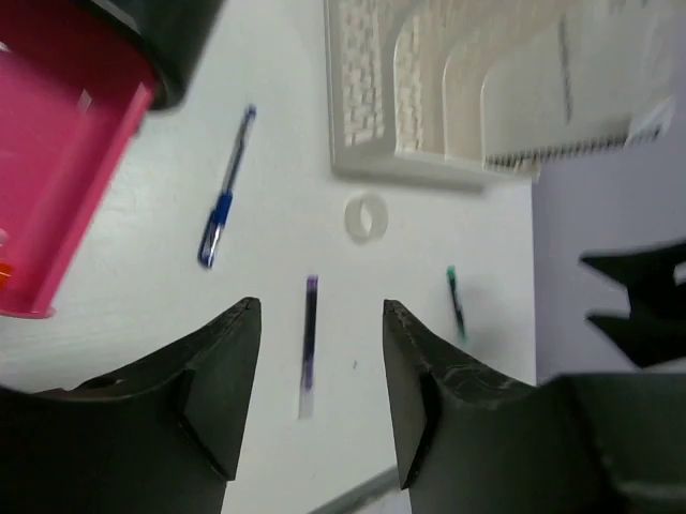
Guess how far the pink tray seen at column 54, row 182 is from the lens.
About 17.0 cm

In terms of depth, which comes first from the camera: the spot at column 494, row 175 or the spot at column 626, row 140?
The spot at column 626, row 140

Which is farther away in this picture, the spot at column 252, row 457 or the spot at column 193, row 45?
The spot at column 252, row 457

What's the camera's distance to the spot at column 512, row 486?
About 4.7 cm

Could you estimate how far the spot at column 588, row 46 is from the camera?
About 46.5 cm

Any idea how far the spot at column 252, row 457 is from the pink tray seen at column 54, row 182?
About 30.2 cm

